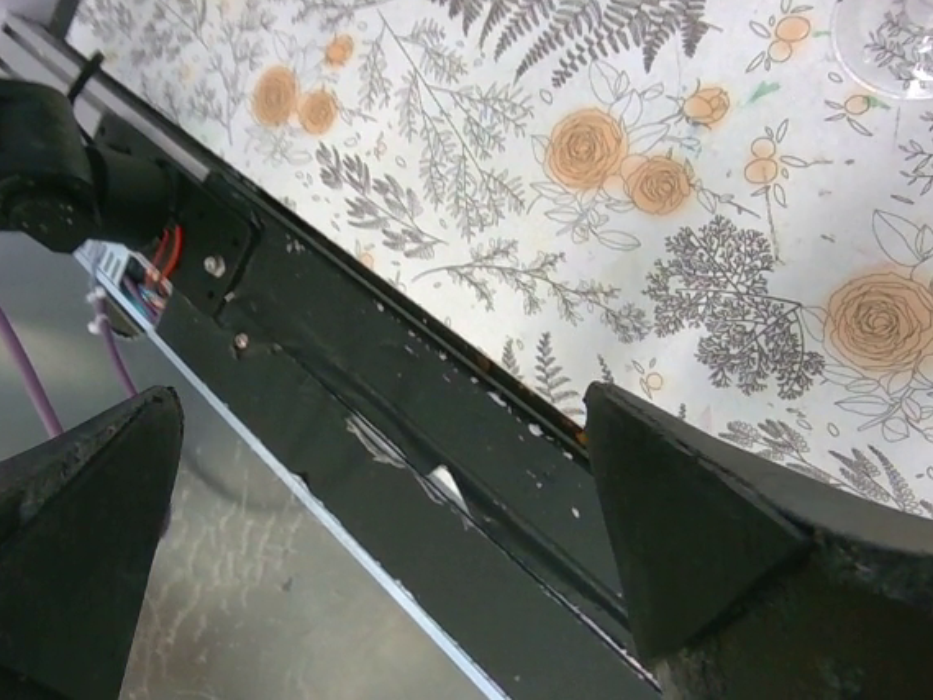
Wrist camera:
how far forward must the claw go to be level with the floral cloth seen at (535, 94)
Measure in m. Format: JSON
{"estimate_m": 0.24}
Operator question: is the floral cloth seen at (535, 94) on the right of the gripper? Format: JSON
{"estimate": true}
